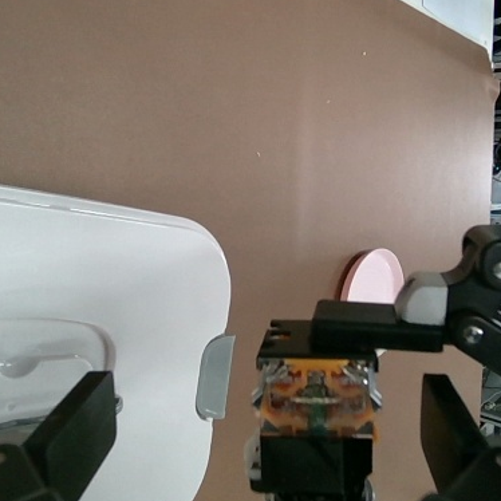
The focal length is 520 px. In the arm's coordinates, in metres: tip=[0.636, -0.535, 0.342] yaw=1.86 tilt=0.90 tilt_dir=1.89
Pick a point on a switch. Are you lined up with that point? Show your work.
Switch: pixel (315, 413)
Spot straight below the gripper: (11, 310)
Error right in the image ≈ 0.023 m
Error up in the image ≈ -0.012 m
Image right, in the arm's axes = (cos(yaw), sin(yaw)) = (cos(1.86), sin(1.86)) = (-0.285, 0.958)
Image up, in the arm's axes = (-sin(yaw), cos(yaw)) = (-0.958, -0.285)
Move = error right * image right + error up * image up = 0.023 * (-0.285, 0.958) + (-0.012) * (-0.958, -0.285) = (0.005, 0.025) m
New position = tip + move = (0.636, -0.535) + (0.005, 0.025) = (0.641, -0.510) m
Distance to move = sqrt(0.005^2 + 0.025^2) = 0.025 m
Lined up (within 0.02 m)? 0.025 >= 0.02, so no
